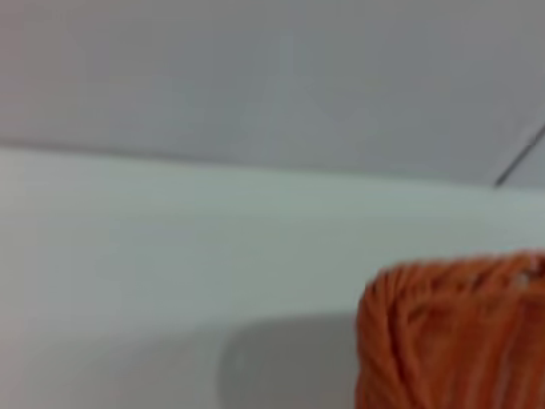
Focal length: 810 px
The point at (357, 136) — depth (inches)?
15.7 in
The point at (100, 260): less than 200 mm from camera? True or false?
False
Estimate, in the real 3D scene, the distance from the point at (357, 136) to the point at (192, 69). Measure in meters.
0.100 m
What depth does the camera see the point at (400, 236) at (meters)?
0.412 m
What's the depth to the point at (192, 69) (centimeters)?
33.7 cm
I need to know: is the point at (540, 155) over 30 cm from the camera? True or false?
True
